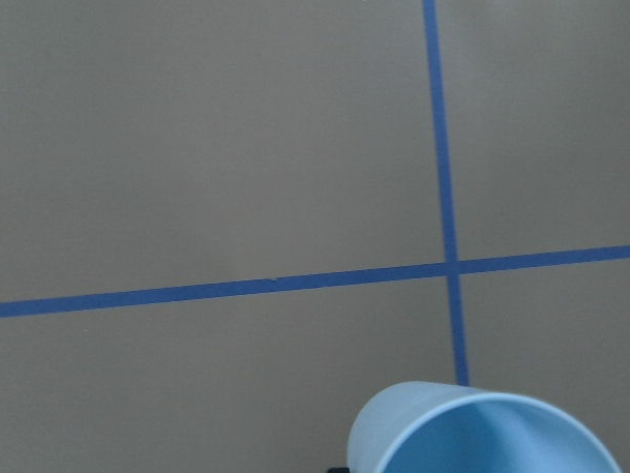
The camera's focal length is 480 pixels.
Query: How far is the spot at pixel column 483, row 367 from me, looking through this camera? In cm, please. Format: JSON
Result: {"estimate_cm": 36.1}
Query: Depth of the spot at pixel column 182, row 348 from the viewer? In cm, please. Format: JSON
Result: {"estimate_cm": 33.8}
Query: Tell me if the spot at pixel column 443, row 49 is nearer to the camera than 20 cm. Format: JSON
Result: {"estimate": false}
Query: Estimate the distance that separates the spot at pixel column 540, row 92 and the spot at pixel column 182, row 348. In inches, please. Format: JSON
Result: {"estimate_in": 13.2}
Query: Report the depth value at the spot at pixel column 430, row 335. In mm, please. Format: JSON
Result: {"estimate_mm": 357}
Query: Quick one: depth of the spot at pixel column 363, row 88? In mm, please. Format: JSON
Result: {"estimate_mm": 362}
